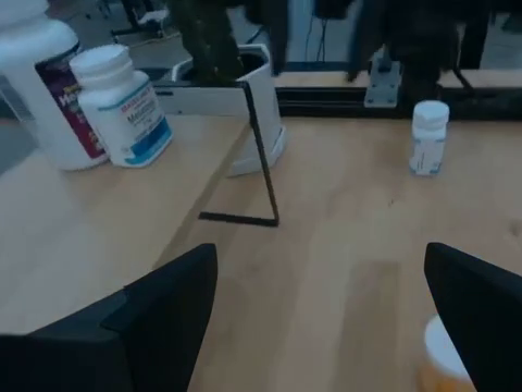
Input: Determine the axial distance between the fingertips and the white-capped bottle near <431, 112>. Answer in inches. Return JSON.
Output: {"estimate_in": 13}
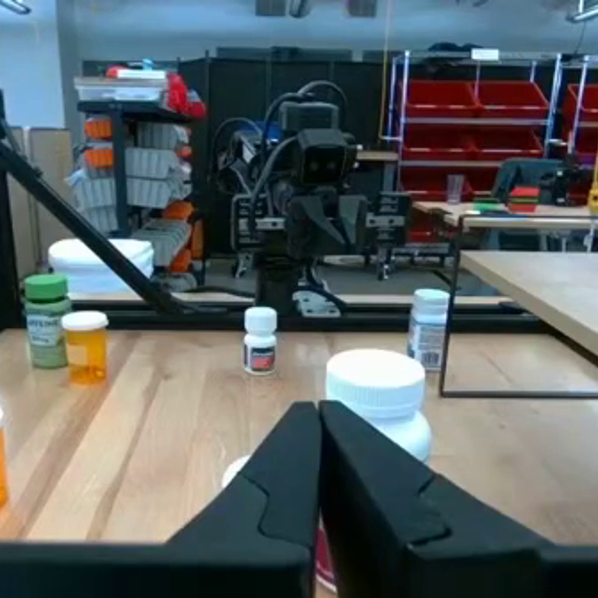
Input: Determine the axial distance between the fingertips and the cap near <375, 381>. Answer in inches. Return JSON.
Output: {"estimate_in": 6}
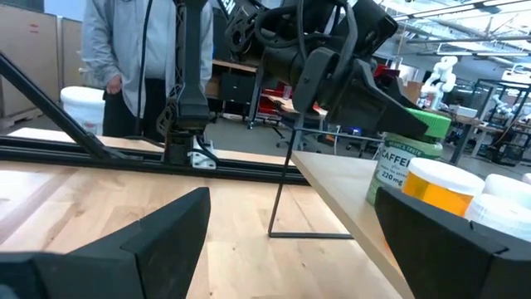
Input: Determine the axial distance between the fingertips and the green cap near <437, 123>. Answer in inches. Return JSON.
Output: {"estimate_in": 5}
